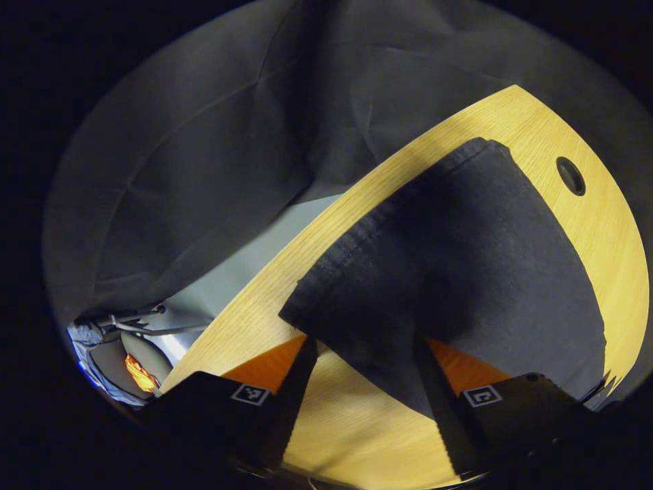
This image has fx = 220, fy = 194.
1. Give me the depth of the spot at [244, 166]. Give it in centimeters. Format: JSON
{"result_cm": 47.1}
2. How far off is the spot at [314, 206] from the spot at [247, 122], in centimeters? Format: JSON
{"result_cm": 59.2}
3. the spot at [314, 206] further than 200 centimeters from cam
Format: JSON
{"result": false}
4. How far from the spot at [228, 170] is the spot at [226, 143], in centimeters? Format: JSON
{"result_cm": 9.4}
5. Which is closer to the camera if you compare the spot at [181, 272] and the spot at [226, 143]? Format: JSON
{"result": "spot at [226, 143]"}
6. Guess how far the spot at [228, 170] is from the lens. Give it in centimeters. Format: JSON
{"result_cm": 45.6}
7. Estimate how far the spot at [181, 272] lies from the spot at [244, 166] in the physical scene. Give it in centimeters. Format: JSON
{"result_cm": 72.5}
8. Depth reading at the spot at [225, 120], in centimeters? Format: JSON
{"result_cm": 31.4}
